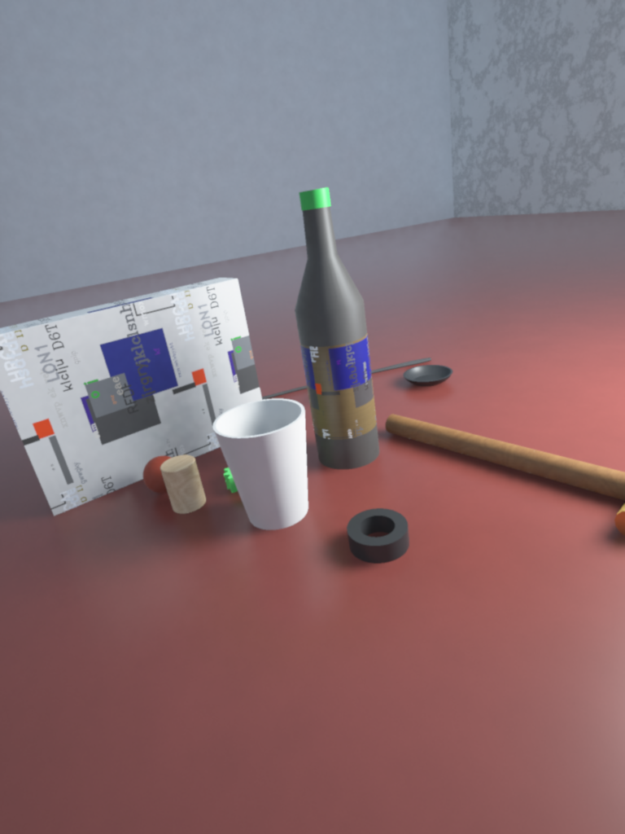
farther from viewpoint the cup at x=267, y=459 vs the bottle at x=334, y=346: The bottle
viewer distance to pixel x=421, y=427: 599 mm
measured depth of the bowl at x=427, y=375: 813 mm
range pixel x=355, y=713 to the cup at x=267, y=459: 215 mm
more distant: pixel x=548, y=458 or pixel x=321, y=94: Pixel x=321, y=94
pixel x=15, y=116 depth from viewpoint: 2848 mm
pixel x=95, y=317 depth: 553 mm
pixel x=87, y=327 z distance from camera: 551 mm
